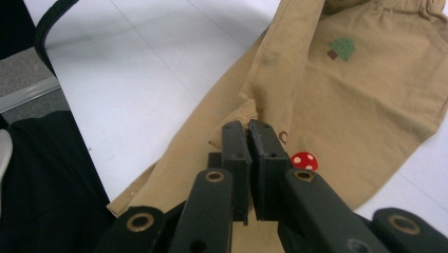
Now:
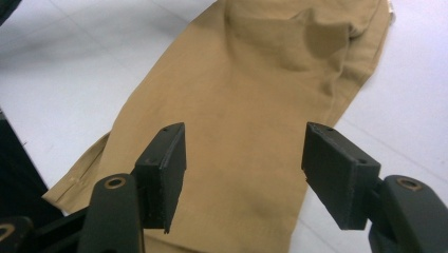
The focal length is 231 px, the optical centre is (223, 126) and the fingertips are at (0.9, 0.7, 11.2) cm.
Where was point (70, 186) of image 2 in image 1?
[130, 200]
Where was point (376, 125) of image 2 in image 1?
[437, 188]
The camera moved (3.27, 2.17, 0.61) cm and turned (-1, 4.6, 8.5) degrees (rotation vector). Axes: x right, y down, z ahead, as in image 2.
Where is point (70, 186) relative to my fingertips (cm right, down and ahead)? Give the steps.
Match in image 1: (130, 200)
Lens distortion: small
Corrected for the turn = (130, 200) rotated by (1, -4.6, -8.5) degrees = (121, 213)
Shift in x = 121 − 70 = 51 px
Pixels from centre = 121 − 223 = -102 px
Depth = (focal length × move right − pixels from centre × move ahead) ÷ shift = (231 × 3.27 − (-102) × 0.61) ÷ 51 = (755.37 − (-62.22)) ÷ 51 = 817.59 ÷ 51 = 16.0 cm
Right of the camera ≈ -10.8 cm
Down from the camera ≈ 4.2 cm
From the fingertips = (right, down, depth) − fingertips = (-10.8, 4.2, 16.0) − (0.9, 0.7, 11.2) = (-11.7, 3.5, 4.8) cm
Between the fingers? no
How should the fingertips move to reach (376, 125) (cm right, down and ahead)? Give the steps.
Match in image 1: (437, 188)
Lens distortion: small
Corrected for the turn = (437, 188) rotated by (1, -4.6, -8.5) degrees = (410, 151)
Shift in x = 410 − 376 = 34 px
Pixels from centre = 410 − 223 = 187 px
Depth = (focal length × move right − pixels from centre × move ahead) ÷ shift = (231 × 3.27 − 187 × 0.61) ÷ 34 = (755.37 − 114.07) ÷ 34 = 641.3 ÷ 34 = 18.9 cm
Right of the camera ≈ 12.7 cm
Down from the camera ≈ 0.0 cm
From the fingertips = (right, down, depth) − fingertips = (12.7, 0.0, 18.9) − (0.9, 0.7, 11.2) = (11.8, -0.7, 7.7) cm
Between the fingers? no
